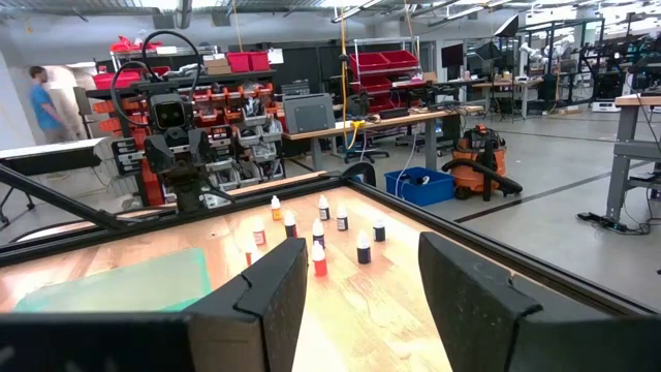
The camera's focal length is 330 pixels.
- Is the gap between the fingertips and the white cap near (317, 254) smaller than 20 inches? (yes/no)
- Yes
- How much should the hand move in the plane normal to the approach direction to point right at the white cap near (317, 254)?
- 1.2 inches to the left; 7.4 inches down
